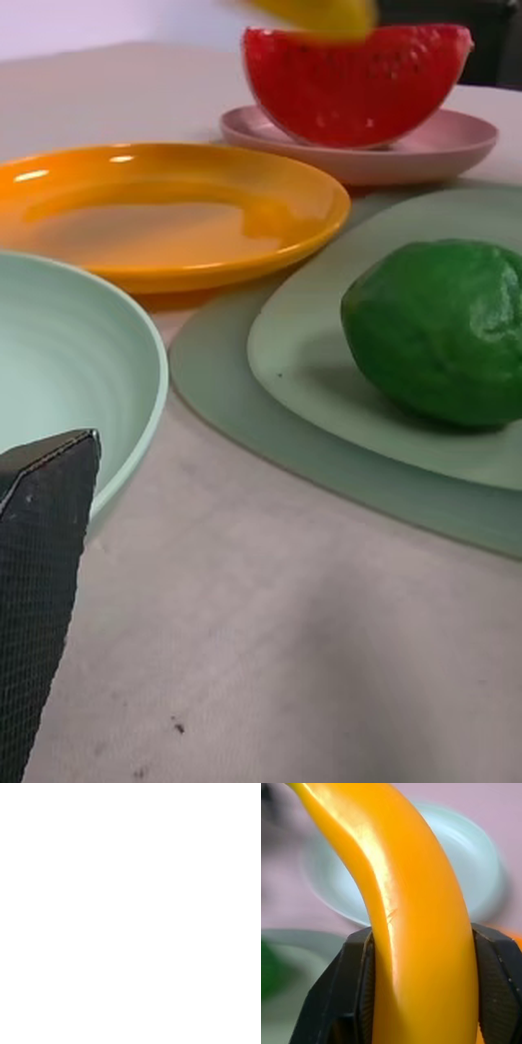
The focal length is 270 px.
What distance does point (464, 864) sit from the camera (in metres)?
0.291

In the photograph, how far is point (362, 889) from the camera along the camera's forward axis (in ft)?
0.314

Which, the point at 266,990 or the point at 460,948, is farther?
the point at 266,990

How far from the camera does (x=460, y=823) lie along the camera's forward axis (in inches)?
12.40

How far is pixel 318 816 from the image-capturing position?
106 millimetres

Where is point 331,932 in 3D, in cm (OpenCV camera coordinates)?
(-5.2, 1.6, 23.6)

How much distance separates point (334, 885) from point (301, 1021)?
21.5 cm

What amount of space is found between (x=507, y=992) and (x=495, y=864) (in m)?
0.237

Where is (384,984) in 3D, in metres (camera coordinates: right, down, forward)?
(-0.002, 0.021, 0.078)

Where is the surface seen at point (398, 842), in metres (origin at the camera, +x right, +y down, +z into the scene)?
(0.002, -0.024, 0.093)

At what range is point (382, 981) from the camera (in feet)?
0.258

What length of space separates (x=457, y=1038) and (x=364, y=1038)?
2.8 cm

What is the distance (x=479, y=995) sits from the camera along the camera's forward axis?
0.271 feet

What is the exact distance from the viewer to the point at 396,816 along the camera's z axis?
0.322 ft

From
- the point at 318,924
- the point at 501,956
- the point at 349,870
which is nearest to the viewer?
the point at 501,956

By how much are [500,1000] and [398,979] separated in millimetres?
27

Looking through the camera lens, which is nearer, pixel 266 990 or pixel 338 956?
pixel 338 956

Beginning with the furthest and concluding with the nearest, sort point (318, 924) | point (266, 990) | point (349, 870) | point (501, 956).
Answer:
1. point (318, 924)
2. point (266, 990)
3. point (349, 870)
4. point (501, 956)

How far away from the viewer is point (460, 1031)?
75 mm

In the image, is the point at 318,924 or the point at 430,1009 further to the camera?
the point at 318,924

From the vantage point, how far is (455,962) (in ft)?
0.258
